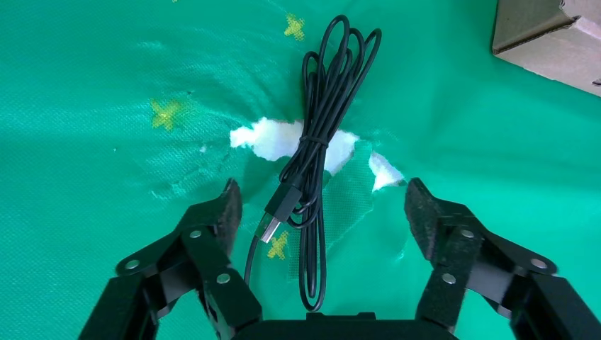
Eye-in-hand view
Prompt: If I'm looking through this camera, how far away is the spot at pixel <192, 138> in cm? Reply in plain English.
Response: It's about 9.7 centimeters away.

Prompt: If I'm looking through this camera, how far away is the spot at pixel <125, 125> in cm? Reply in plain English.
Response: It's about 9.5 centimeters away.

Prompt: If I'm looking through this camera, how far away is the spot at pixel <119, 105> in cm? Reply in plain English.
Response: It's about 9.4 centimeters away.

Prompt: If I'm looking through this camera, how far away is the spot at pixel <123, 22> in cm? Reply in plain English.
Response: It's about 9.4 centimeters away.

